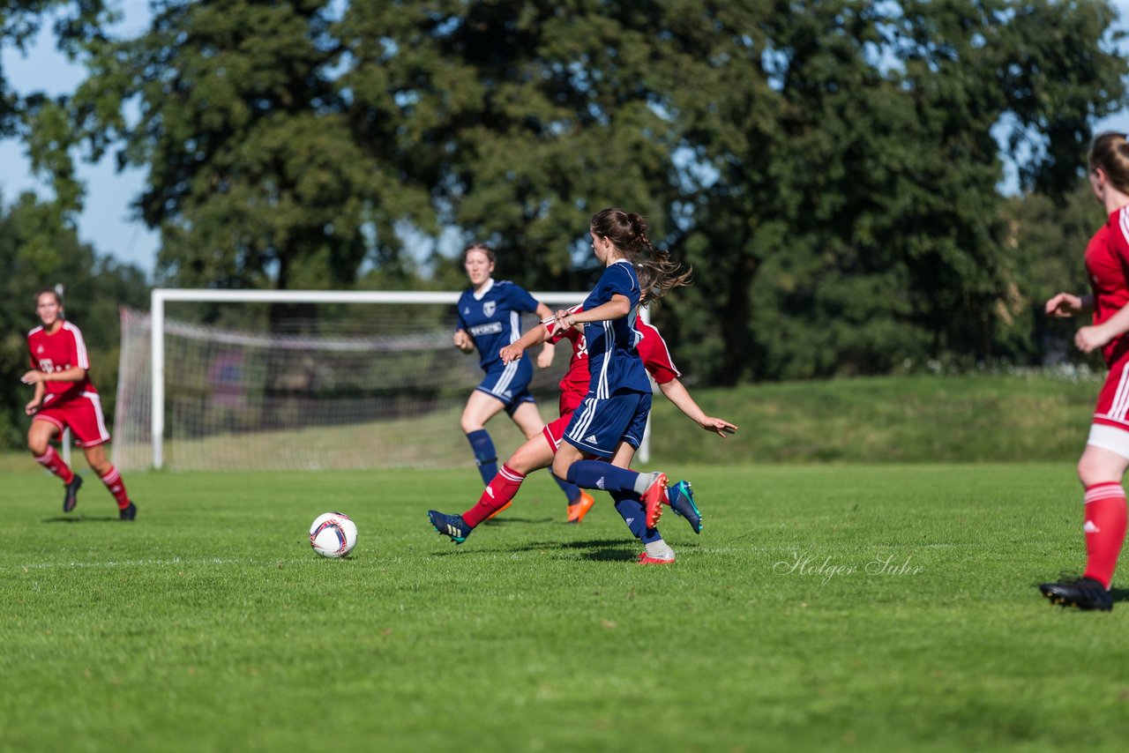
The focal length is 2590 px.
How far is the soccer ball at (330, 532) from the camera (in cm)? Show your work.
Endpoints: (308, 535), (357, 535)
Physical size ≈ 30.4 cm
Apparent size = 357 − 308 = 49 px
Depth = focal length × physical size ÷ apparent size = 2590 × 30.4 ÷ 49 = 1606.9 cm
